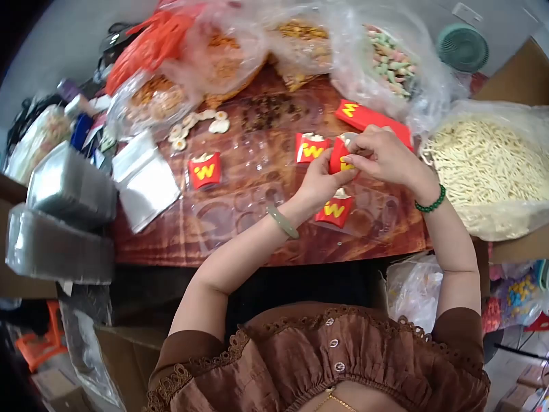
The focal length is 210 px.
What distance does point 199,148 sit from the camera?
49.5 cm

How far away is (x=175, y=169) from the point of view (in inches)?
18.97

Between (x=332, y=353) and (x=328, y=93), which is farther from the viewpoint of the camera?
(x=328, y=93)

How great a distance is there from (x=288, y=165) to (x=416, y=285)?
63.7cm

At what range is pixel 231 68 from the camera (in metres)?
0.422

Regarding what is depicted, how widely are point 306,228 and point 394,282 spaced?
515 millimetres

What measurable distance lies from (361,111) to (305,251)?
1.236 ft

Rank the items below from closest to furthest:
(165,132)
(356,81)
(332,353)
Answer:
(332,353) → (356,81) → (165,132)

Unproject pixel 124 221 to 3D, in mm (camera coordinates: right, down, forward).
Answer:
(-397, 38, 446)

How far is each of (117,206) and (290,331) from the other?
523mm

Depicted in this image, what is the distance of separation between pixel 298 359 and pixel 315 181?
0.249m

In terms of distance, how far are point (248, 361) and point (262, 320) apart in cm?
8.0

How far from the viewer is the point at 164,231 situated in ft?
1.487

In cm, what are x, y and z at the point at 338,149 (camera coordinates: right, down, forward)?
(10.5, -9.4, 33.0)

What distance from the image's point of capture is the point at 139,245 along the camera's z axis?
445 millimetres

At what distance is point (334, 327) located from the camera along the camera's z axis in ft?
0.725

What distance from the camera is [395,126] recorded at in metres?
0.457

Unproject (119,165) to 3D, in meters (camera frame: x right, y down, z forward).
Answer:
(-0.471, -0.120, 0.496)

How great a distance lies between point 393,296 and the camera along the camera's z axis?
65.8cm

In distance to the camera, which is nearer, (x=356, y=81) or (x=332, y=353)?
(x=332, y=353)

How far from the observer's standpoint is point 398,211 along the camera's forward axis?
42.6cm

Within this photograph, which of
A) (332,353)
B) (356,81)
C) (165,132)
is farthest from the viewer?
(165,132)
